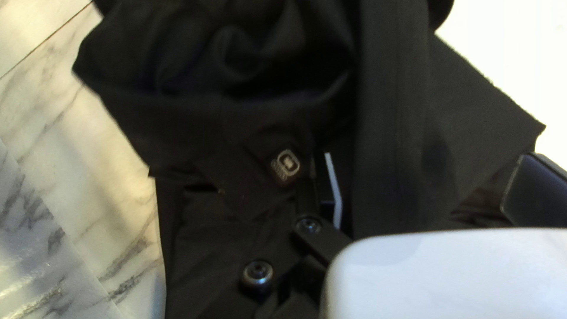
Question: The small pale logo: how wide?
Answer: 1.7 centimeters

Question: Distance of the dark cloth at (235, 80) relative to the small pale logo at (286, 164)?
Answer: 6.4 centimeters

